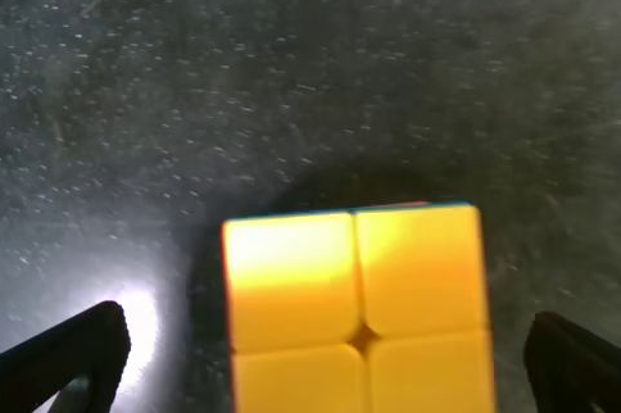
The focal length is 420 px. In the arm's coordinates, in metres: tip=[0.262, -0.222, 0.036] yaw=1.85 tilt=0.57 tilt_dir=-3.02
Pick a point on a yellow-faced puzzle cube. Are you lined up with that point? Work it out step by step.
Yellow-faced puzzle cube: pixel (356, 298)
Going straight down, the gripper lands at: (328, 315)
Error right in the picture: about 0.004 m
Error up in the picture: about 0.007 m
Picture right, in the arm's axes = (cos(yaw), sin(yaw)) = (cos(1.85), sin(1.85)) = (-0.276, 0.961)
Picture up, in the arm's axes = (-sin(yaw), cos(yaw)) = (-0.961, -0.276)
Move = error right * picture right + error up * picture up = 0.004 * (-0.276, 0.961) + 0.007 * (-0.961, -0.276) = (-0.008, 0.002) m
Target = tip + move = (0.262, -0.222) + (-0.008, 0.002) = (0.254, -0.220) m
Length of the move = sqrt((-0.008)^2 + 0.002^2) = 0.008 m
Lined up (within 0.02 m)? 0.008 < 0.02, so yes
